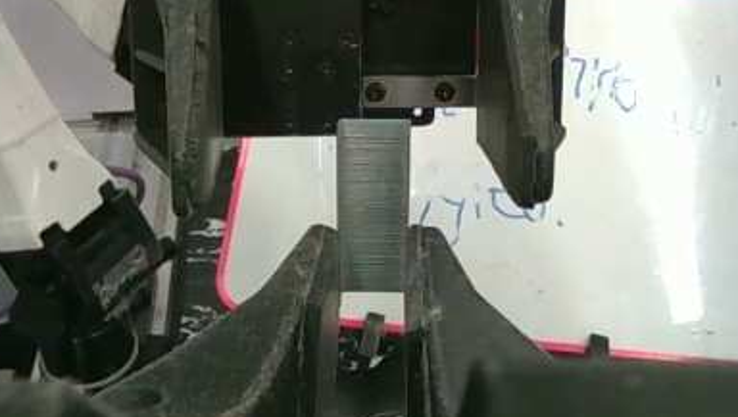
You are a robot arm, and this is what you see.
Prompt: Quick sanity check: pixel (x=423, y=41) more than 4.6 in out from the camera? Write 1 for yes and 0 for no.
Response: 1

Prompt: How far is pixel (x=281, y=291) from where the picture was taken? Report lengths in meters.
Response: Pixel (x=281, y=291) sits about 0.112 m away.

